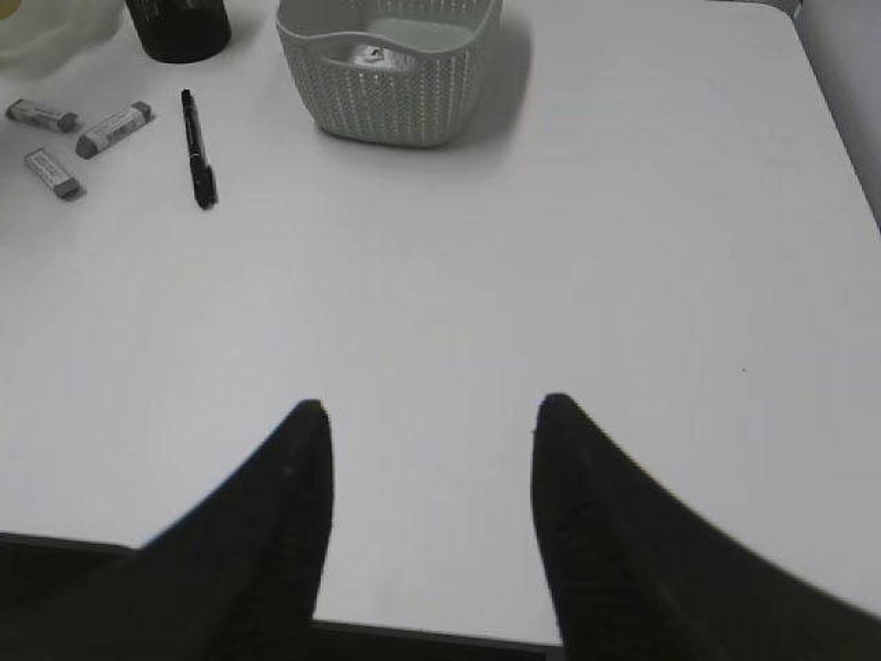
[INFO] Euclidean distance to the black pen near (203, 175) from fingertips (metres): 0.421
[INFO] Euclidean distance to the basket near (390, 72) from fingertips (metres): 0.379
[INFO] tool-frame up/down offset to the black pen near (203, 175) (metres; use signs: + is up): -0.044
